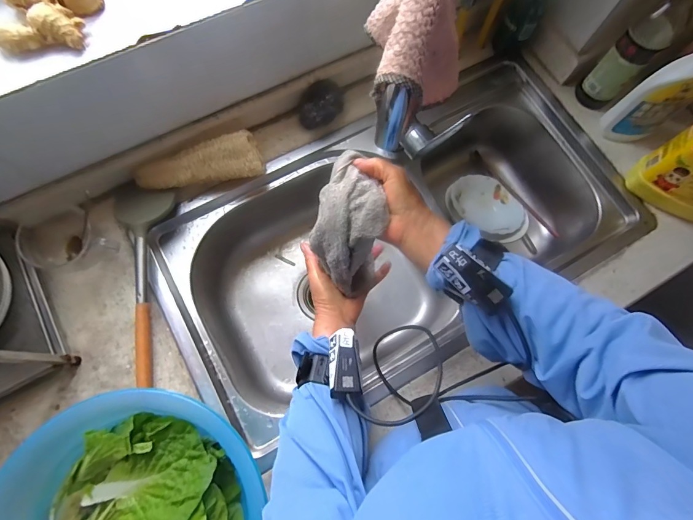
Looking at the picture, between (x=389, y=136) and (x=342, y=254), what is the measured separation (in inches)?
5.82

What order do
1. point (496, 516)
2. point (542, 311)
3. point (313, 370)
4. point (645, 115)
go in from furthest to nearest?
point (645, 115) > point (313, 370) > point (542, 311) > point (496, 516)

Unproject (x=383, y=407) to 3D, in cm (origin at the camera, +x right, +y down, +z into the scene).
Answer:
(5.2, 20.9, 53.1)

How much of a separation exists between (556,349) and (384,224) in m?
0.199

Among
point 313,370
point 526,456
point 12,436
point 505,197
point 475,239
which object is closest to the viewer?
point 526,456

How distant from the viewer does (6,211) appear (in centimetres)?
53.6

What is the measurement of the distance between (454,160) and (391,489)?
0.766m

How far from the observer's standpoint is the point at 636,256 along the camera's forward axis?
614 millimetres

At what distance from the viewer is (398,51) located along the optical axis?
295 mm

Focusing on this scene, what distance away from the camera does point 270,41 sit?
780 millimetres

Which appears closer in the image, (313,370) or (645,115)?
(313,370)

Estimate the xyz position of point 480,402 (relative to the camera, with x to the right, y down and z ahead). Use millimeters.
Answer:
(145, 155, 408)

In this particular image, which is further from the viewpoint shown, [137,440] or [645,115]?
[645,115]

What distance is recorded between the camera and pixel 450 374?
0.552m

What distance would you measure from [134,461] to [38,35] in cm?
49.4

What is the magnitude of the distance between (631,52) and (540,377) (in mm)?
562

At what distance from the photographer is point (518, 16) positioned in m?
0.651

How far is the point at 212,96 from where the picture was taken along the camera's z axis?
32.92 inches

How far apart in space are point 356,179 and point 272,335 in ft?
1.409

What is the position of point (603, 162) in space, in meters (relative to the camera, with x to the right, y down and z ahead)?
(0.458, -0.173, 0.668)

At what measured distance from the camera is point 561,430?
257mm

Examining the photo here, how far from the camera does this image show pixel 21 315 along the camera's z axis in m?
0.519

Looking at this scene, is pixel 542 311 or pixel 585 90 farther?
pixel 585 90
